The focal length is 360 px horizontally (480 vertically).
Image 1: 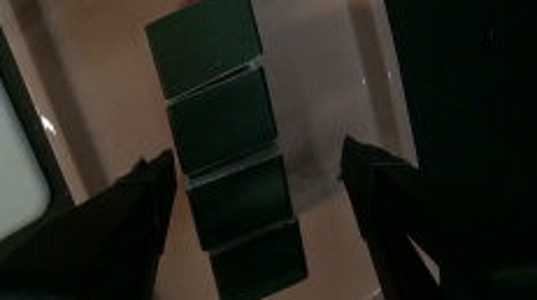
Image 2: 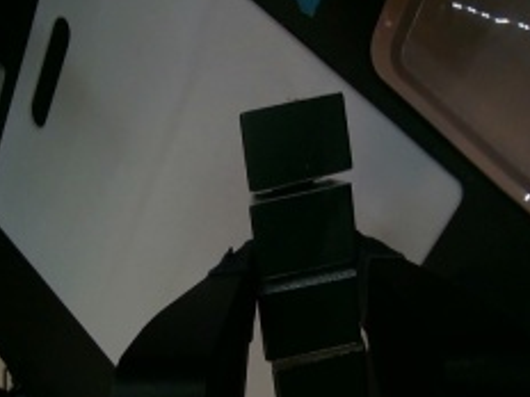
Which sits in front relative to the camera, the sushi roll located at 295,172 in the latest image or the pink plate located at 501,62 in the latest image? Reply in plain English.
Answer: Comparing how far the sushi roll located at 295,172 in the latest image and the pink plate located at 501,62 in the latest image are from the camera, the nearer is the sushi roll.
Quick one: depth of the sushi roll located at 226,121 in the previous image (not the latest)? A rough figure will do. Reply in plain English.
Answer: The distance from the camera to the sushi roll located at 226,121 in the previous image (not the latest) is 0.13 metres.
